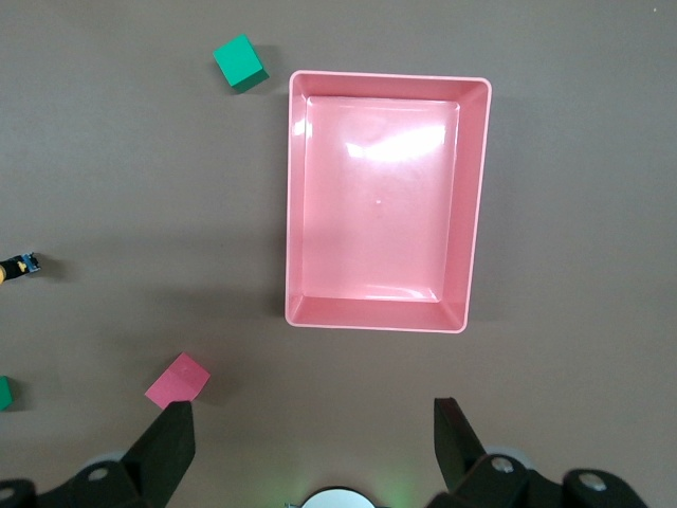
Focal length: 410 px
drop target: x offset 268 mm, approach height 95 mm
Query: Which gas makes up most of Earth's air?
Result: Nitrogen.
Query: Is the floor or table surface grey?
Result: Yes, it's grey.
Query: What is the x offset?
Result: The x offset is 268 mm.
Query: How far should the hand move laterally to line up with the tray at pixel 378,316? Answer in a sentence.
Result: To line the gripper up with the tray at pixel 378,316, it needs to move 67 mm right.
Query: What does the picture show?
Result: A top-down view of a grey surface with an empty pink tray, green and pink blocks, a small dark object at the left edge, and black gripper fingers at the bottom.
